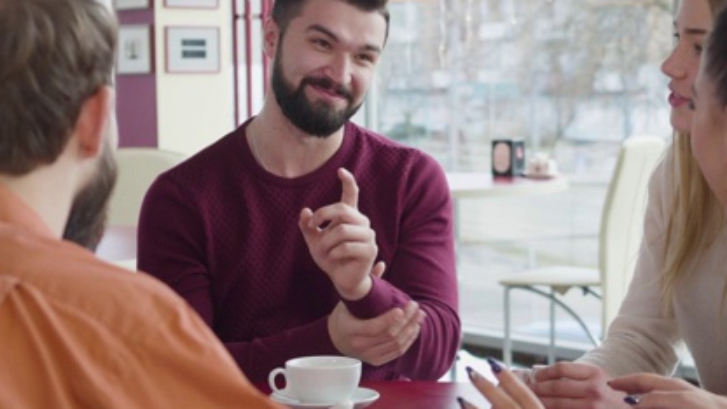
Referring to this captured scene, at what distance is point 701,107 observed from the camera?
4.77 ft

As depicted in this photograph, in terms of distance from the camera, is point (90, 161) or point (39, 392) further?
point (90, 161)

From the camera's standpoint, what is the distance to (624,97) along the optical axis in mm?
5866

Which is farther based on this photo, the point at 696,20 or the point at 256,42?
the point at 256,42

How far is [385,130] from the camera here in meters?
7.16

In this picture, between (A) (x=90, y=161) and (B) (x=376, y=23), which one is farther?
(B) (x=376, y=23)

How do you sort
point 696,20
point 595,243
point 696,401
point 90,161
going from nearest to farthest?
1. point 90,161
2. point 696,401
3. point 696,20
4. point 595,243

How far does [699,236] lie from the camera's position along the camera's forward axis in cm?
226

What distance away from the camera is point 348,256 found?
2.27 meters

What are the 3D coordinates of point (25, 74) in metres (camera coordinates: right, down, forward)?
(-0.27, -0.10, 1.14)

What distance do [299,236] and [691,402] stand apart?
0.98m

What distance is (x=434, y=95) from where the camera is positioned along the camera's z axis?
6818 mm

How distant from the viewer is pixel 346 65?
8.95 feet

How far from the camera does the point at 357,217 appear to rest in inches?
89.9

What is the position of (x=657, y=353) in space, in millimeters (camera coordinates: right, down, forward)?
(485, 246, 2367)

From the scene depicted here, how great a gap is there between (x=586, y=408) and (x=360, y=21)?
1082 millimetres

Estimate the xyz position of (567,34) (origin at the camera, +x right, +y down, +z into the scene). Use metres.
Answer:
(0.86, -0.72, 6.11)

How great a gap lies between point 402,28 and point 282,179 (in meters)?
4.50

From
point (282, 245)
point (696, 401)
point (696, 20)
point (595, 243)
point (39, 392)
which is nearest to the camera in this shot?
point (39, 392)

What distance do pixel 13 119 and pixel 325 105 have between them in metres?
1.52

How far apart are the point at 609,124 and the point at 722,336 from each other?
382 centimetres

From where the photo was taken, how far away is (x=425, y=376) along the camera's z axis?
2.55 m

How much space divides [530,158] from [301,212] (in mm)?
3750
